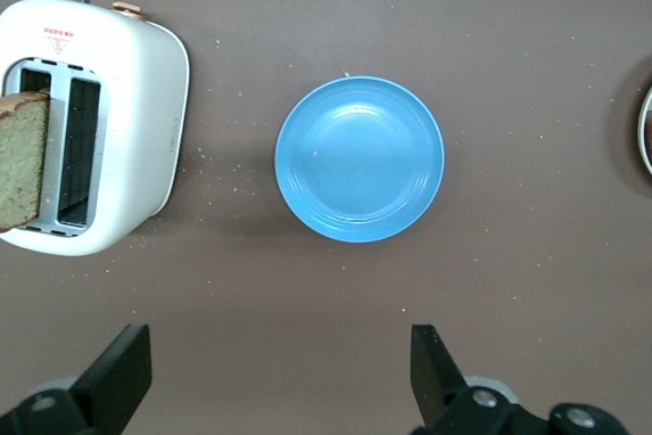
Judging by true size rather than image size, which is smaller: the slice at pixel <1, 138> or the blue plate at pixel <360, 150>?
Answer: the slice
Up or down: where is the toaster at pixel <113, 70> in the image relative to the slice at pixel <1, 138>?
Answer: up
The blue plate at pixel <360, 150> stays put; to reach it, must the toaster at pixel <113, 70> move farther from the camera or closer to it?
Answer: farther
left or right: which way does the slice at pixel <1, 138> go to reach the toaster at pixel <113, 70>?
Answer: right
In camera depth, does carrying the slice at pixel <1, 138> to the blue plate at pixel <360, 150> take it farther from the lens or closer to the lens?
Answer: farther
